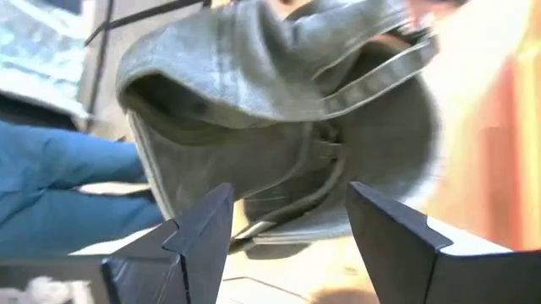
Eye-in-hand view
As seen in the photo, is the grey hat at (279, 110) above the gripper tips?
Yes.
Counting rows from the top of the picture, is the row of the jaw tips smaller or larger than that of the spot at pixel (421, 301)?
Smaller.
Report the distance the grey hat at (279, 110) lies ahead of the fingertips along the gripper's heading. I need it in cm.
6.7 cm.
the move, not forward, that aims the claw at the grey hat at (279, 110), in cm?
Left by 0.5 cm, then up by 2.2 cm.
